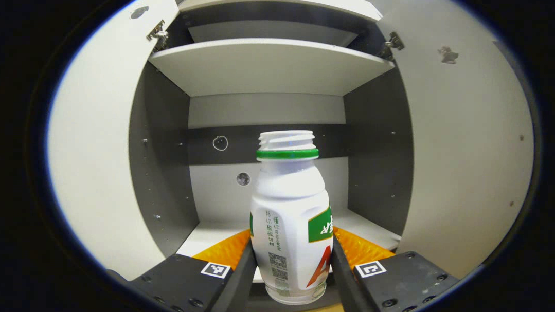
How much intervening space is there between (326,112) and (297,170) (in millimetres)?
453

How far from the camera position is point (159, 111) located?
263mm

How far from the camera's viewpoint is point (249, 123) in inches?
17.93

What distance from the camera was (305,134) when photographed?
3.67 inches

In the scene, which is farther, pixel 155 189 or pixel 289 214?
pixel 155 189

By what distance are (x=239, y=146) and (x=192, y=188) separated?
20.5 cm

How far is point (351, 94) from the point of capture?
0.443 m

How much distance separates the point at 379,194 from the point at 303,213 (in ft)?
1.208

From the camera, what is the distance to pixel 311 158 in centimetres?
9.4

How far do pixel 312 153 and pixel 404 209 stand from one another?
1.071 ft

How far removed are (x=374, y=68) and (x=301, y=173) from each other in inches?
14.26

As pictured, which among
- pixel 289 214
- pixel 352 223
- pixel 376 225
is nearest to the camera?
pixel 289 214

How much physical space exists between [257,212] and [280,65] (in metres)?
0.329

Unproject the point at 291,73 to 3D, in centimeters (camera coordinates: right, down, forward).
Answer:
(2.9, -21.9, 33.9)

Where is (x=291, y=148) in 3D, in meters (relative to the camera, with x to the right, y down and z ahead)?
(0.008, -0.005, 0.091)

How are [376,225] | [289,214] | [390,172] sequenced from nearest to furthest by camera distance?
[289,214]
[390,172]
[376,225]

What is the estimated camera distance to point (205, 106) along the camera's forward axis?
0.438 meters

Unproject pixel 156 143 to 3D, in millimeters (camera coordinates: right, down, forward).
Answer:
(-242, -25, 263)

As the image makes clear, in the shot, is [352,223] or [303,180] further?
[352,223]

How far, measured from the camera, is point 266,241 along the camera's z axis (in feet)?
0.298

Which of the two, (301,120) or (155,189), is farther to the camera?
(301,120)

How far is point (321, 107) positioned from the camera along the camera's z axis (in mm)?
487

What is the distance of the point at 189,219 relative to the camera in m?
0.376
